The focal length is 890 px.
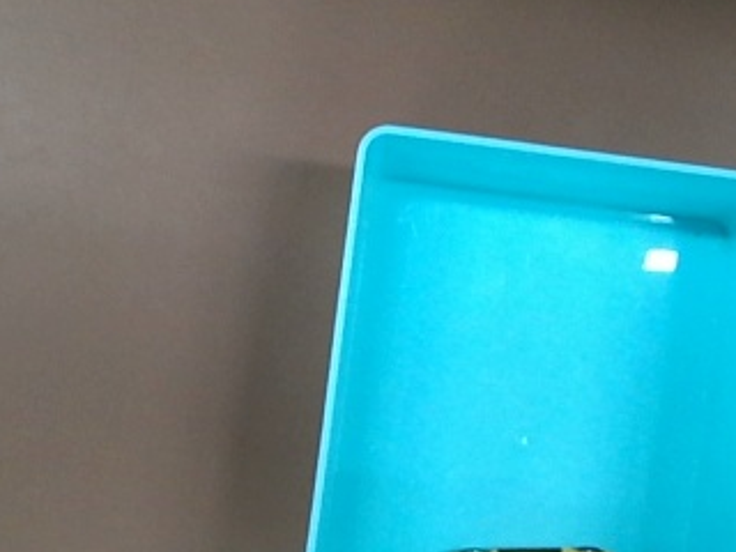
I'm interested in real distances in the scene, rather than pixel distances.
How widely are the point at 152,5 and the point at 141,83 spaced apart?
0.049m

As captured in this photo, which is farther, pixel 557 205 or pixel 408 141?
pixel 557 205

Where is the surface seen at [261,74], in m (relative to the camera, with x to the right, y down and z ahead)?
(-0.066, -0.122, 0.543)

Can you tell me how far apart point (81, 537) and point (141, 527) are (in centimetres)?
3.7

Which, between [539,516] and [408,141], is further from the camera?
[539,516]

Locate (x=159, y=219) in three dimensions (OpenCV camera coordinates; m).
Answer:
(-0.127, -0.034, 0.537)

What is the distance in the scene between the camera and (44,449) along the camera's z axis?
529 millimetres

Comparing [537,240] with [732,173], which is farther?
[537,240]

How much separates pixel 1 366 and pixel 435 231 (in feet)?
0.907

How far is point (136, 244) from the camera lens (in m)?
0.536

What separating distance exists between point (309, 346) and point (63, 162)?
0.187 metres

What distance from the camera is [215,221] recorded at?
21.20 inches

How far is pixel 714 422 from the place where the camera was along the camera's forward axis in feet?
1.707

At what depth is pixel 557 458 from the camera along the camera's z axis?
541 mm

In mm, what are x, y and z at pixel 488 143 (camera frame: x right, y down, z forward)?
(60, -66, 448)

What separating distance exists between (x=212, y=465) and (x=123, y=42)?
263 millimetres

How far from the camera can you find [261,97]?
0.542m

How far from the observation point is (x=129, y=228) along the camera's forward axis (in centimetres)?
53.6

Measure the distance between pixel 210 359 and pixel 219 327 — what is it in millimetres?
20

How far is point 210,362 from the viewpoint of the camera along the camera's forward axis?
535mm

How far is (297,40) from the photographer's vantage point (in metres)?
0.545
